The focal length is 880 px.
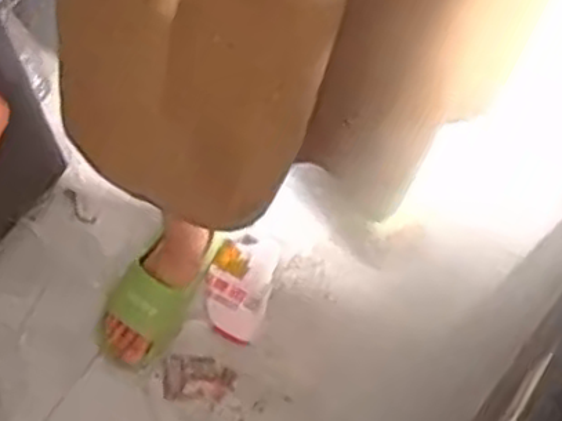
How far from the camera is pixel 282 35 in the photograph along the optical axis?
2.224 ft

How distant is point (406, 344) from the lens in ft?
4.375

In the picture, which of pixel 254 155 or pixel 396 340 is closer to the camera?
pixel 254 155

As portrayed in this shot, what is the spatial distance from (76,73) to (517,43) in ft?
1.491

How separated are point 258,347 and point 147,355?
6.69 inches

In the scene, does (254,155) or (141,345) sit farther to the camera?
(141,345)

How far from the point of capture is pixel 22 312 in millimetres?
1374

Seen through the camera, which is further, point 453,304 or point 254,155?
point 453,304

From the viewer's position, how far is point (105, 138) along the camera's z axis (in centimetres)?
92.2

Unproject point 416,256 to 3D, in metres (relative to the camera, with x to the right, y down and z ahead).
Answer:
(0.206, 0.069, 1.367)

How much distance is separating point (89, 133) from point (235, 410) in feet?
1.795

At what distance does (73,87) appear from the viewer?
0.903m

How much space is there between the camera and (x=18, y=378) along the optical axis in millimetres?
1335

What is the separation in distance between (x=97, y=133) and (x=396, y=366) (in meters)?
0.622

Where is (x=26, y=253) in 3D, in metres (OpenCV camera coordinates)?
(-0.411, 0.070, 1.407)

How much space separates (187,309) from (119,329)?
108mm

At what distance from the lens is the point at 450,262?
1.355 meters

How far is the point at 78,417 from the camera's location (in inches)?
51.61

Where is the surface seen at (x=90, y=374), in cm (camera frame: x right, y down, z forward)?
(-29.0, 25.0, 133.9)

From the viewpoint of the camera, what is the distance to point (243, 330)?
134.4cm

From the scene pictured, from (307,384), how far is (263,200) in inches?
19.16
